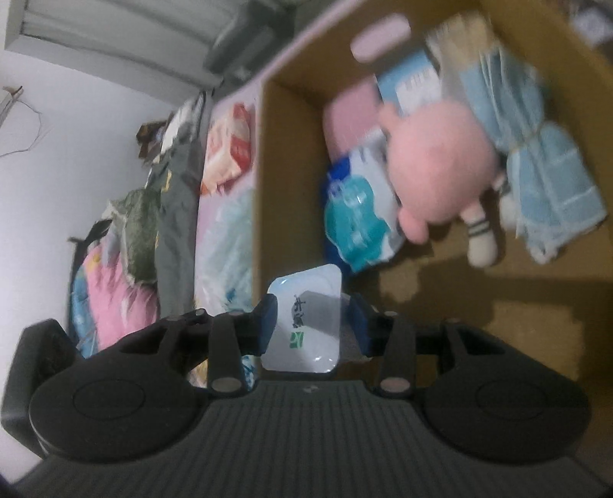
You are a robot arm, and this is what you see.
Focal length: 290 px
[request] What's the distance to the cardboard box at (261, 172) from the camera position, in inches? Just the number.
[reply] 11
[request] How far would I have to move to get from the cardboard box at (261, 172) to the white tissue pack at (305, 318) in a straight line, in inches? Just the number.
[reply] 7
[request] closer one? the white tissue pack at (305, 318) / pixel (136, 308)
[reply] white tissue pack at (305, 318)
[request] From where this photo was taken, how far away is pixel (186, 91), in inches? Just the number.
[reply] 99
[request] Who's farther from the camera here, pixel (245, 159) or pixel (442, 233)?
[reply] pixel (245, 159)
[request] Camera distance of pixel (323, 164), in inches? Just the number.
[reply] 13
